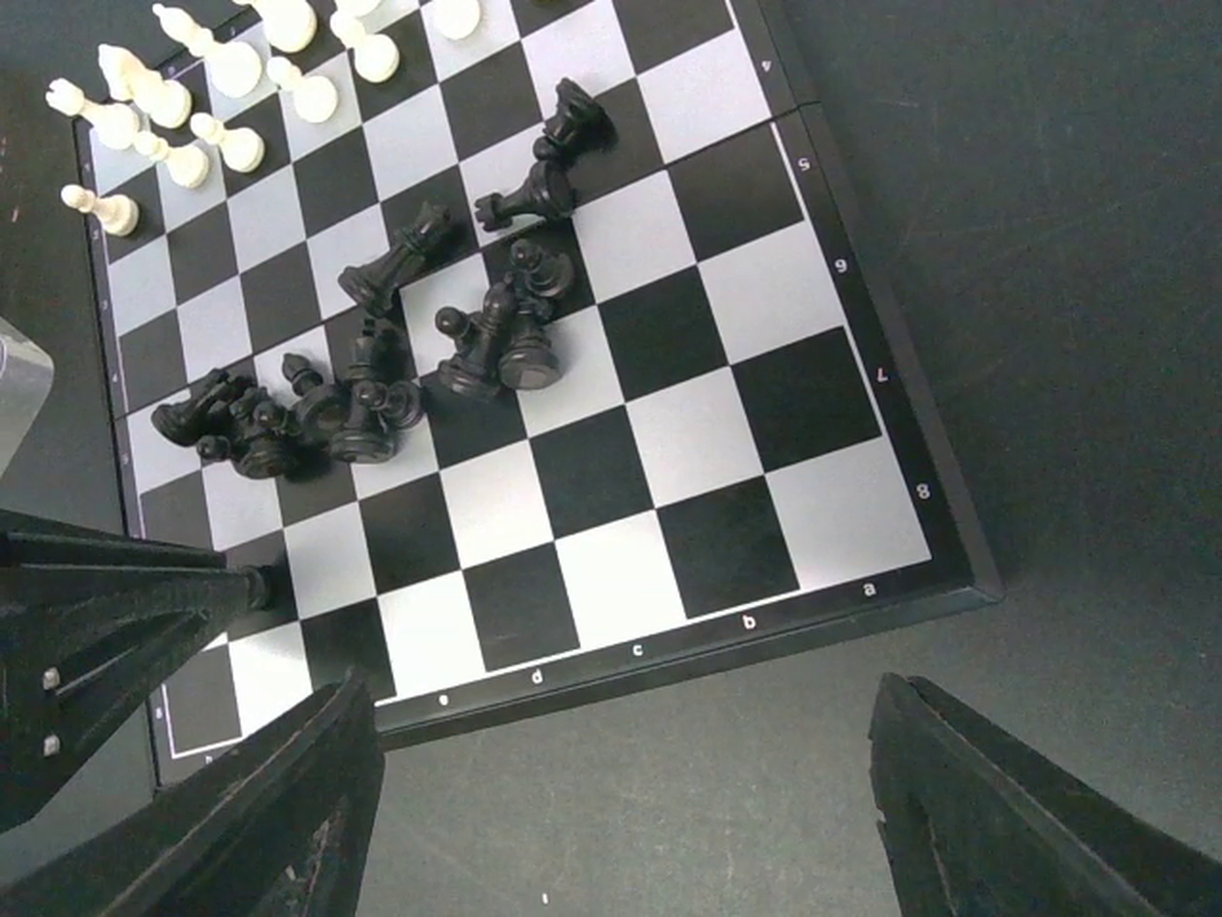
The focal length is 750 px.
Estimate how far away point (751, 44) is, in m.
0.215
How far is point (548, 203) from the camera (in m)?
0.216
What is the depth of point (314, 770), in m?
0.076
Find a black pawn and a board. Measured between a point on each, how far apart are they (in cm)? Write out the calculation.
Black pawn: at (545, 195), depth ≈ 21.5 cm
Board: at (732, 488), depth ≈ 20.2 cm
Difference across the image ≈ 9.8 cm
Depth difference = 21.5 − 20.2 = 1.3 cm
Distance = √(difference across the image² + depth difference²) = √(9.8² + 1.3²) = 9.9 cm
